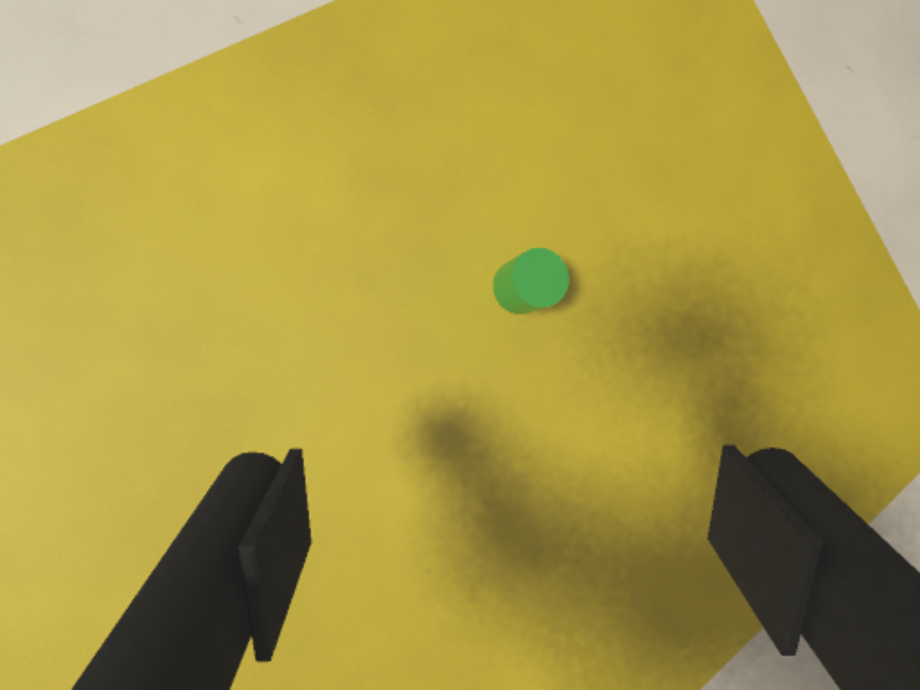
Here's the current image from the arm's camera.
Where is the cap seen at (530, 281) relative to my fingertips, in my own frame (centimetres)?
1.3 cm to the right / 1.8 cm up / 8.5 cm forward.
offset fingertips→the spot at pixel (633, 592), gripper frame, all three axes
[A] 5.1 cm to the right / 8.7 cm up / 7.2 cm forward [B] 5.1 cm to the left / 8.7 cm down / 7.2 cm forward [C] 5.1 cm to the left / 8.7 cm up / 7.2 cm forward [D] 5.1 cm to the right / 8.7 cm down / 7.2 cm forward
D
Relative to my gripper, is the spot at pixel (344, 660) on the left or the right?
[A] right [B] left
B
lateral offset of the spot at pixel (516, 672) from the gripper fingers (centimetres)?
1.0 cm to the right.
